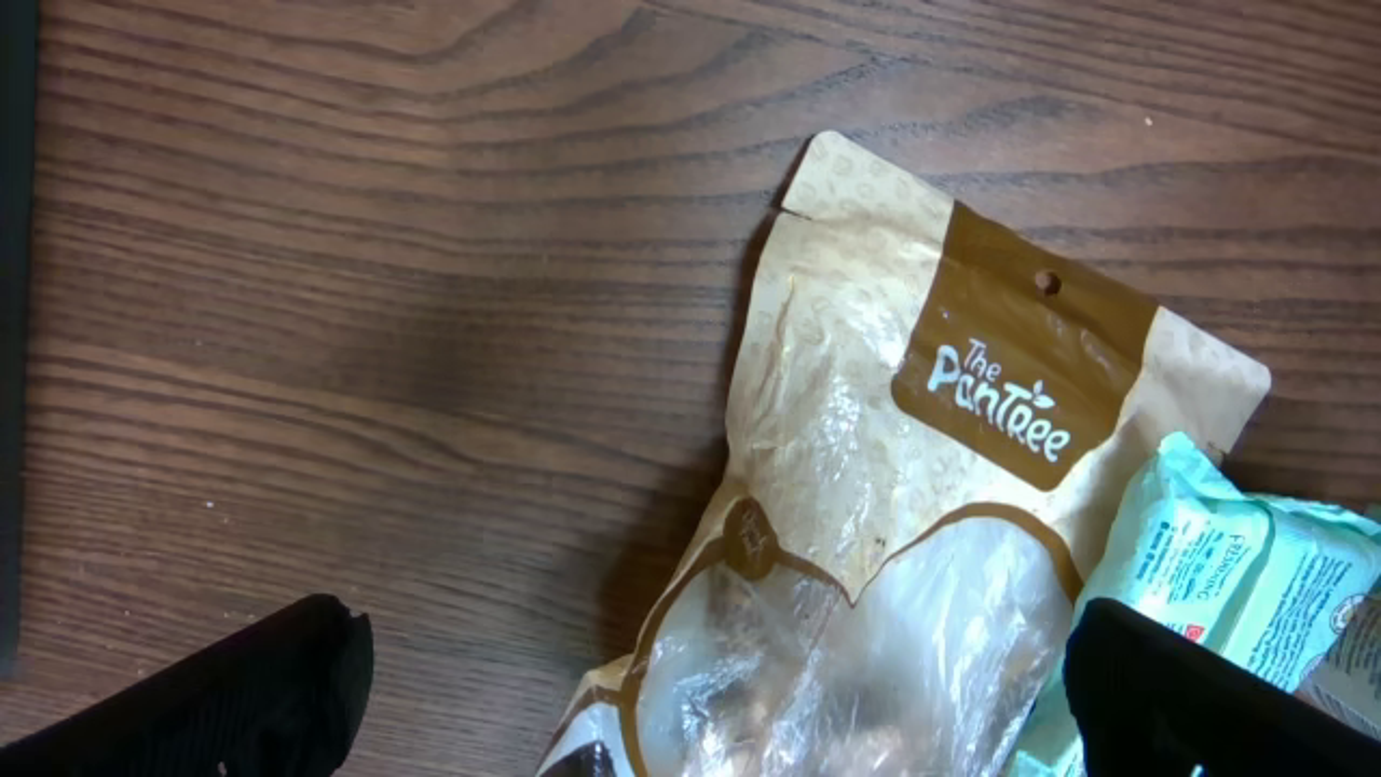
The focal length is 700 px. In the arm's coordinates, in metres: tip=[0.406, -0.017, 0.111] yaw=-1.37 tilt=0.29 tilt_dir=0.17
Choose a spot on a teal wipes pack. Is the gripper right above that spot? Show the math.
Teal wipes pack: pixel (1248, 568)
Spot straight below the gripper: (686, 438)
Gap right in the image ≈ 0.147 m
Gap up in the image ≈ -0.025 m
Image right, in the arm's axes = (cos(yaw), sin(yaw)) = (cos(-1.37), sin(-1.37)) = (0.199, -0.980)
Image up, in the arm's axes = (-sin(yaw), cos(yaw)) = (0.980, 0.199)
Move = gap right × image right + gap up × image up = 0.147 × (0.199, -0.980) + (-0.025) × (0.980, 0.199) = (0.005, -0.149) m
New position = tip + move = (0.406, -0.017) + (0.005, -0.149) = (0.411, -0.166) m
Length of the move = √(0.005² + (-0.149)²) = 0.149 m
Lined up (within 0.02 m)? 0.149 ≥ 0.02, so no
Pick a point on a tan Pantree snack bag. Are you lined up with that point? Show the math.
Tan Pantree snack bag: pixel (965, 380)
Spot straight below the gripper: (686, 438)
Gap right in the image ≈ 0.072 m
Gap up in the image ≈ 0.022 m
Image right, in the arm's axes = (cos(yaw), sin(yaw)) = (cos(-1.37), sin(-1.37)) = (0.199, -0.980)
Image up, in the arm's axes = (-sin(yaw), cos(yaw)) = (0.980, 0.199)
Move = gap right × image right + gap up × image up = 0.072 × (0.199, -0.980) + 0.022 × (0.980, 0.199) = (0.036, -0.066) m
New position = tip + move = (0.406, -0.017) + (0.036, -0.066) = (0.442, -0.083) m
Length of the move = √(0.036² + (-0.066)²) = 0.075 m
Lined up (within 0.02 m)? 0.075 ≥ 0.02, so no
